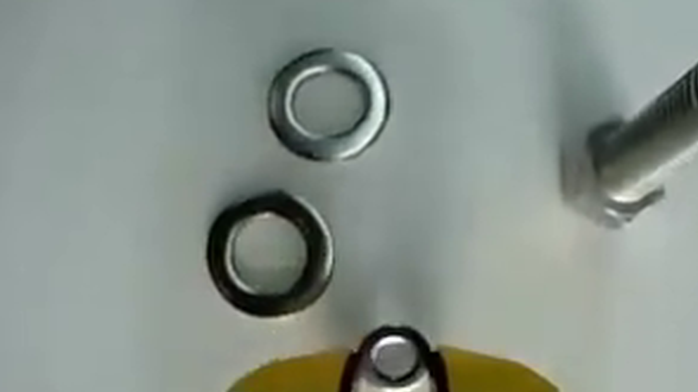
- the small washer at (319, 146)_width: 35 mm
- the small washer at (319, 146) depth from viewpoint: 144 mm
